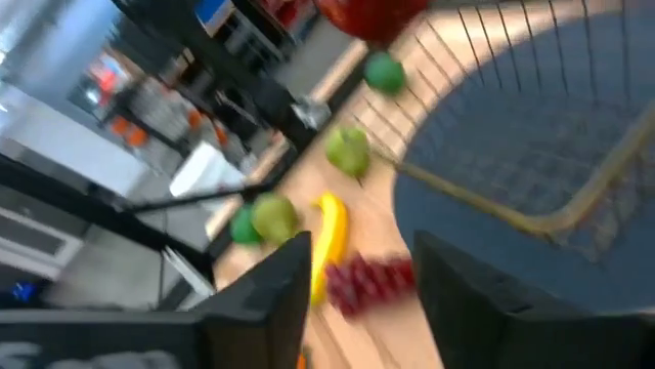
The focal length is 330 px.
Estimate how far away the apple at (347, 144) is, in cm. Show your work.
Actual span: about 7.8 cm
Edges: (347, 127), (347, 175)
Span in the image = 175 - 127 = 48 px
Depth = focal length * actual span / span in the image = 330 * 7.8 / 48 = 53.6 cm
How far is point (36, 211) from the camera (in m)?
4.84
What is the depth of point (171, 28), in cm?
54.1
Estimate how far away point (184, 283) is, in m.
0.76
